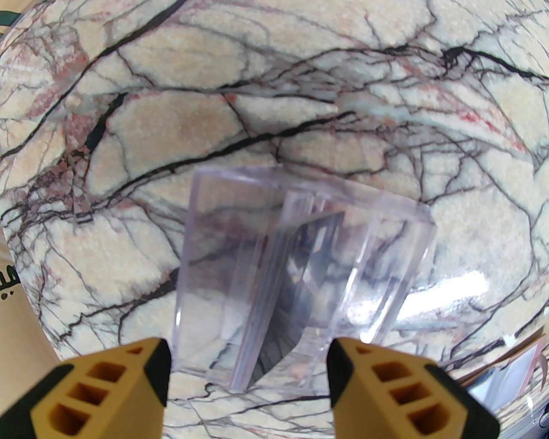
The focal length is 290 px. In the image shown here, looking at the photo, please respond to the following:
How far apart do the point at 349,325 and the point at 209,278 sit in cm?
9.7

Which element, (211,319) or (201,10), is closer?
(201,10)

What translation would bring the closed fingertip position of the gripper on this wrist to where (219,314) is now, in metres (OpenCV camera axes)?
(-0.015, 0.024, 0.092)

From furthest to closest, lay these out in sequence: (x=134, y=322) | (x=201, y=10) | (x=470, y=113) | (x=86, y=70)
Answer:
(x=134, y=322)
(x=86, y=70)
(x=201, y=10)
(x=470, y=113)

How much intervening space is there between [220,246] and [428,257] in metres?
0.130

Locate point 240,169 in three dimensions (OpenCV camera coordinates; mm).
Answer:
(-5, -23, 160)

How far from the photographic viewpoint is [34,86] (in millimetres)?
181

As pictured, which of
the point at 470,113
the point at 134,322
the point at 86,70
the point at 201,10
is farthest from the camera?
the point at 134,322

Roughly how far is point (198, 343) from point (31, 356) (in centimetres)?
30.5

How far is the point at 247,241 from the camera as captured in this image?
6.62 inches

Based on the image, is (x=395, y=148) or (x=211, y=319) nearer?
(x=395, y=148)

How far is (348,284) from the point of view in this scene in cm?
16.1

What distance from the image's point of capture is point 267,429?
20.6 cm

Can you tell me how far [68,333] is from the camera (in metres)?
0.233

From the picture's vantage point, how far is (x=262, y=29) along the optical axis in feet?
0.458

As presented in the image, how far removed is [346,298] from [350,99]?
11.7cm

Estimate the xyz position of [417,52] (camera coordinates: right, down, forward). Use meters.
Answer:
(0.098, -0.092, 0.123)

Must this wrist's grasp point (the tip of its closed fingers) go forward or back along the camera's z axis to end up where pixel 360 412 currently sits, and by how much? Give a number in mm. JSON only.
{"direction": "back", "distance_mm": 34}

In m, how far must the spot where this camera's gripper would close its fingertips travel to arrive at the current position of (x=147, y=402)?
0.038

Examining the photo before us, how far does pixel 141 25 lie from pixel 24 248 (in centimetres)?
24.0

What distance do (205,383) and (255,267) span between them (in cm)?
12.1

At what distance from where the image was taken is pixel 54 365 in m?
0.301

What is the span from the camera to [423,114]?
131mm

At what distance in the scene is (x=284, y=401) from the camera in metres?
0.193

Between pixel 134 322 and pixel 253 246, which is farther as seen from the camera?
pixel 134 322

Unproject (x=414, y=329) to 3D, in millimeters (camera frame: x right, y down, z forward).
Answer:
(114, 82, 158)

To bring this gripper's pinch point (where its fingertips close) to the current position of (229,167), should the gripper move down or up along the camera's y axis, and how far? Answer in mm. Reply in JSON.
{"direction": "up", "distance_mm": 70}
